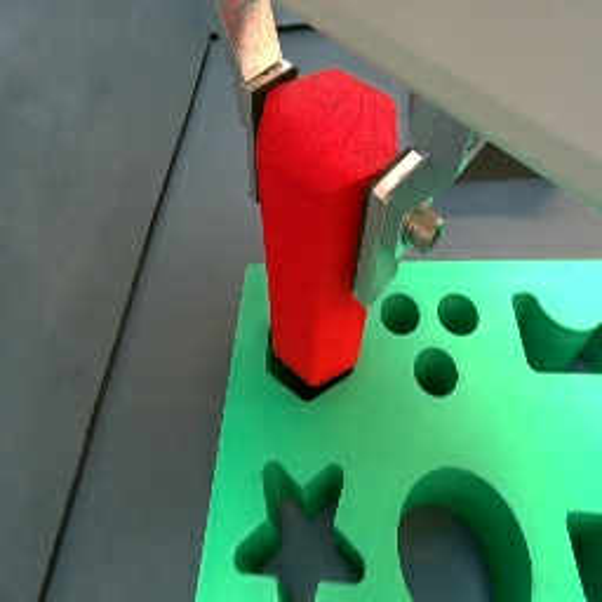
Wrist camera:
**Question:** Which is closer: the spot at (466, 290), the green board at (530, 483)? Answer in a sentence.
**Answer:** The green board at (530, 483) sits closer.

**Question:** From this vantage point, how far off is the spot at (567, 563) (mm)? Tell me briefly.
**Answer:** Maybe 146 mm.

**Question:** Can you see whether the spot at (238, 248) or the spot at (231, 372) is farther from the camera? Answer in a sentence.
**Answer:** The more distant is the spot at (238, 248).

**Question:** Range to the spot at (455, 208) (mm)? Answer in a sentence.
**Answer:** The spot at (455, 208) sits about 306 mm away.

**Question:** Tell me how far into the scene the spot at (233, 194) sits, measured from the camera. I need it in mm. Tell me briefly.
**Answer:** Somewhere near 344 mm.

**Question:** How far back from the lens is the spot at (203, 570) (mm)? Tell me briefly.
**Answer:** Maybe 159 mm.

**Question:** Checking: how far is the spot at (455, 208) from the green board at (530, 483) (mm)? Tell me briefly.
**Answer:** Estimated: 190 mm.

